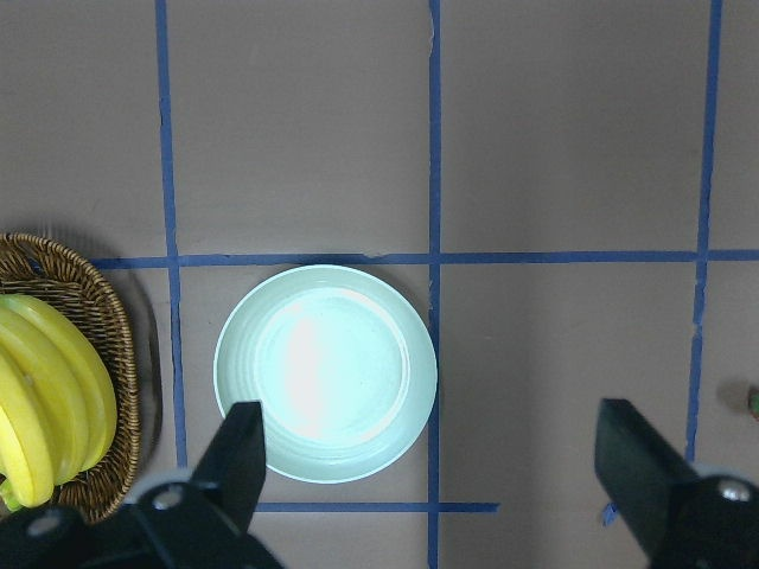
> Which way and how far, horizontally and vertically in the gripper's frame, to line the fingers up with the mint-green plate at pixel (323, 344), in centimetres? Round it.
8cm to the left, then 9cm down
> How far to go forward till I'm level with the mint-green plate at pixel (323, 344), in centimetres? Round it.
33cm
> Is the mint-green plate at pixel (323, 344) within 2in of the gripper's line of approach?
No
